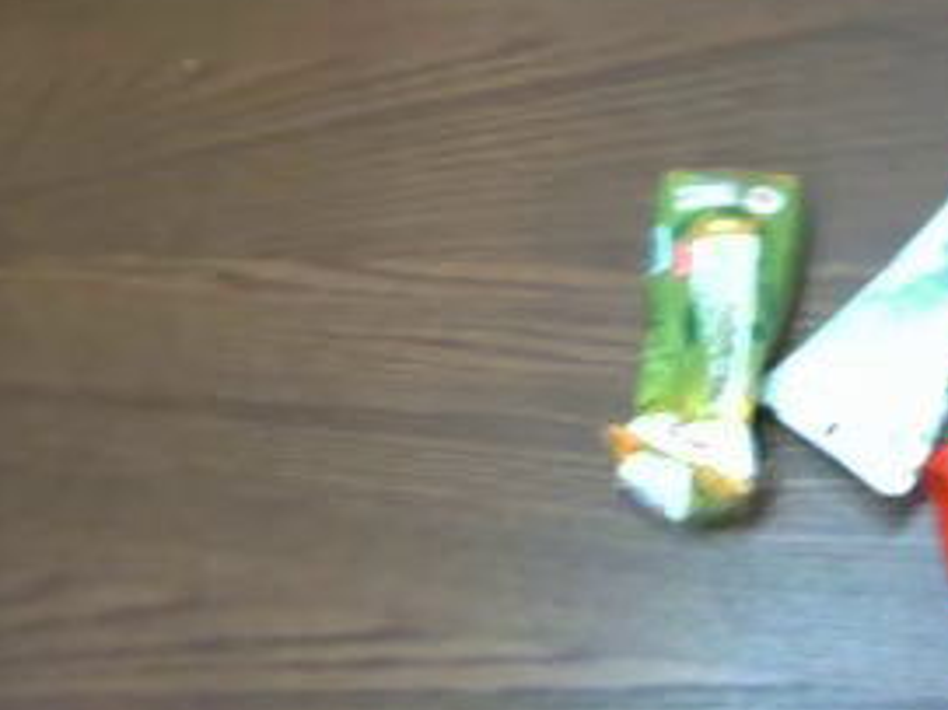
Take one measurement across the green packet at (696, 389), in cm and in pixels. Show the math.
Real size ~ 13.6 cm
Edges: (673, 518), (737, 174)
Size in the image = sqrt((737 - 673)**2 + (518 - 174)**2) = 350 px
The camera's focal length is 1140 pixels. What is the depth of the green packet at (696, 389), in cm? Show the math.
Depth = focal length * real size / size in the image = 1140 * 13.6 / 350 = 44.3 cm
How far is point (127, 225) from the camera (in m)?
0.619
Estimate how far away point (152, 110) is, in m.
0.649
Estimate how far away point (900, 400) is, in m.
0.398
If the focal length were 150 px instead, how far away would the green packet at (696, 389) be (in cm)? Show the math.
Depth = focal length * real size / size in the image = 150 * 13.6 / 350 = 5.8 cm
